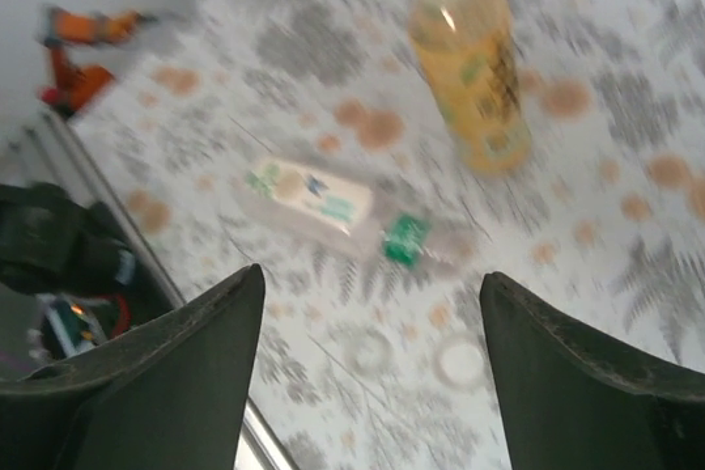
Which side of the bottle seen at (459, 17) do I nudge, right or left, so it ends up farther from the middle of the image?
left
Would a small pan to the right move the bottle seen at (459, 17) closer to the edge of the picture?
no
